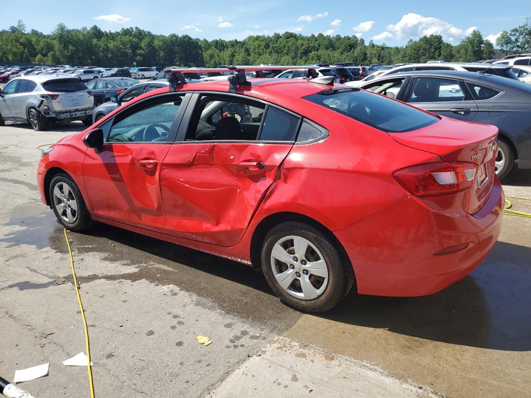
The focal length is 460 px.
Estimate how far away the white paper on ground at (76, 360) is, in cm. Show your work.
Edges: (62, 363), (88, 363)
Real size ≈ 16.0 cm
Size in pixels = 88 − 62 = 26 px
Depth = focal length × real size ÷ size in pixels = 460 × 16.0 ÷ 26 = 283.1 cm
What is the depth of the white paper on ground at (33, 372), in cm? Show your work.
Edges: (13, 377), (49, 369)
Real size ≈ 22.0 cm
Size in pixels = √((49 − 13)² + (377 − 369)²) = 37 px
Depth = focal length × real size ÷ size in pixels = 460 × 22.0 ÷ 37 = 273.5 cm
